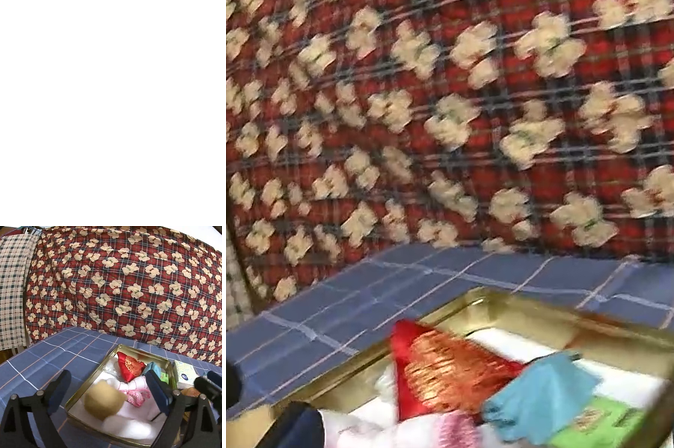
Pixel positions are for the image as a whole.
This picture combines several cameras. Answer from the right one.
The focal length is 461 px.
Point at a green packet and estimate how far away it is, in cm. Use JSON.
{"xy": [596, 425], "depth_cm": 23.6}
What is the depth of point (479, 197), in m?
0.585
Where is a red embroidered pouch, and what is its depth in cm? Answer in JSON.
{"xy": [446, 368], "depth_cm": 27.5}
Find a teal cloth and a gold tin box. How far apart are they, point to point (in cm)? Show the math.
Teal cloth: at (540, 395), depth ≈ 24.4 cm
Gold tin box: at (649, 339), depth ≈ 29.3 cm
Gap across the image ≈ 8.1 cm
Depth gap = 29.3 - 24.4 = 4.9 cm
Total distance = √(gap across the image² + depth gap²) = √(8.1² + 4.9²) = 9.5 cm
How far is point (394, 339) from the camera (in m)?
0.289
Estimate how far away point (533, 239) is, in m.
0.583
